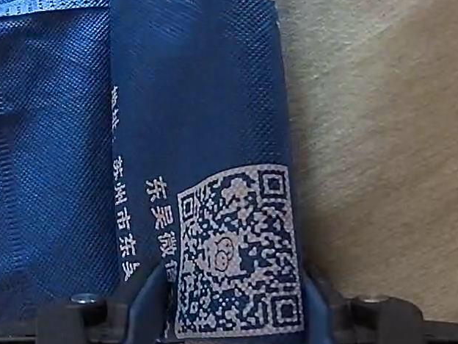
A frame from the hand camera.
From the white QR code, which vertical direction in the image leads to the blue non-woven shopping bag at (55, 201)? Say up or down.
up

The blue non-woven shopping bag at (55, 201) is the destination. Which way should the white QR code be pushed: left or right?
left

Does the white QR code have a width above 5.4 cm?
no

